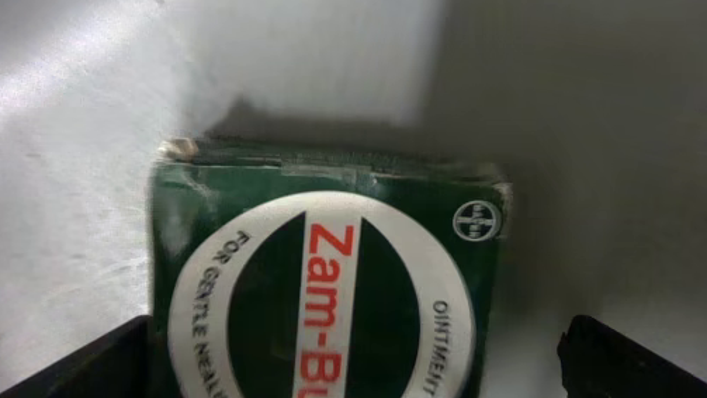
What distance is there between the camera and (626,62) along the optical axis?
0.10m

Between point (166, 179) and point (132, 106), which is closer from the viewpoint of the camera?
point (166, 179)

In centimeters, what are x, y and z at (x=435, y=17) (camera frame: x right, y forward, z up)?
(1.7, 9.5, 3.9)

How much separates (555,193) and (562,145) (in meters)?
0.01

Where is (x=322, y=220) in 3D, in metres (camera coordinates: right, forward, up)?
(-0.005, 0.078, -0.004)

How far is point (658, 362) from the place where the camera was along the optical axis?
0.234ft

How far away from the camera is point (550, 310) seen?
0.351 feet

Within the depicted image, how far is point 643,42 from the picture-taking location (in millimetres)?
97

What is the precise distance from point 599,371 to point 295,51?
0.280 ft

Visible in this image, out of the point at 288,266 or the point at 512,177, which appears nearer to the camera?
the point at 288,266

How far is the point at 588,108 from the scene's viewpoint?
0.325 ft

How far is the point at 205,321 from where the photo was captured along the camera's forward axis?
0.264 feet

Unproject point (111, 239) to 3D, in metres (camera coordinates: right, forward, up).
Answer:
(-0.054, 0.102, -0.009)

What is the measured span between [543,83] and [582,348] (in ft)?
0.18

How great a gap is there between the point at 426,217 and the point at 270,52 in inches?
1.91

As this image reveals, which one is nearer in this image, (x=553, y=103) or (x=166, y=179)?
(x=166, y=179)

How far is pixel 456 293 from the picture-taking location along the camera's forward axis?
81mm

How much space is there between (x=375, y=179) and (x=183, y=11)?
5.5 centimetres

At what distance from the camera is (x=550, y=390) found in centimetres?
11.1

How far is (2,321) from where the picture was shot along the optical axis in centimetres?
10.5
